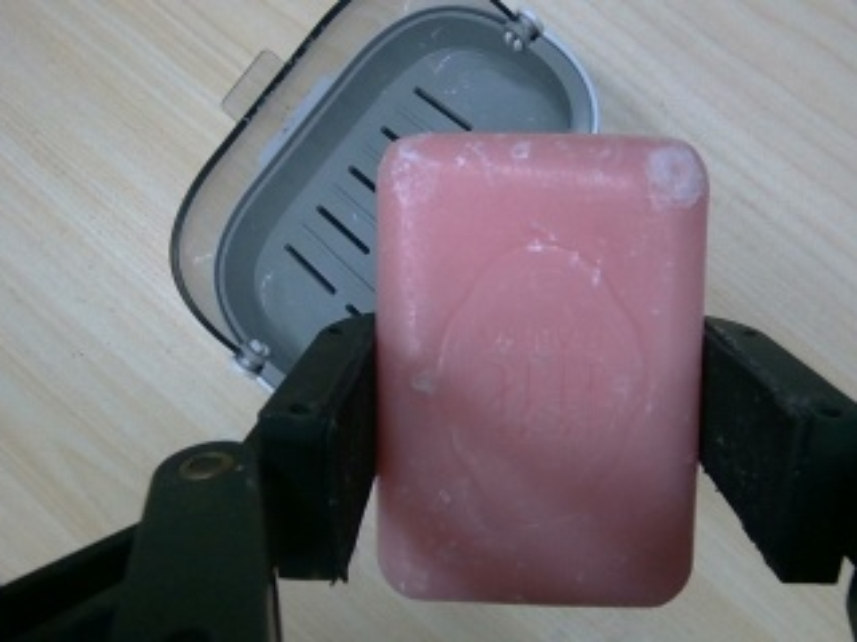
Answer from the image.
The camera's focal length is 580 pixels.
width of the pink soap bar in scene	4.8 centimetres
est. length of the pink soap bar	7.0 centimetres
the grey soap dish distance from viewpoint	19.1 centimetres
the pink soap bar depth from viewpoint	8.3 centimetres
